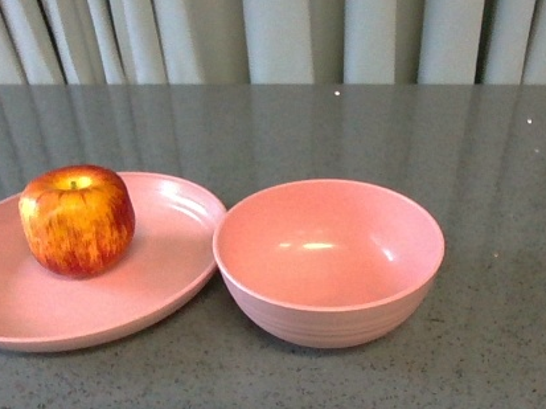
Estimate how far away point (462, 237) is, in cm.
40.3
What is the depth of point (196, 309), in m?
0.33
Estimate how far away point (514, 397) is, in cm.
27.6
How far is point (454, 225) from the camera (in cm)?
42.0
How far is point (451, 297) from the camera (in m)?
0.34
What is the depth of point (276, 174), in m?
0.49
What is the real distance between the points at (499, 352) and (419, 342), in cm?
4.6
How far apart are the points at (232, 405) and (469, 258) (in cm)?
20.9
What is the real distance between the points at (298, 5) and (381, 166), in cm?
26.8
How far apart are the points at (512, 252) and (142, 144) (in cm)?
55.8
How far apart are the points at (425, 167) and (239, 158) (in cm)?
18.4
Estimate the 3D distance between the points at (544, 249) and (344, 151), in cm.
23.8
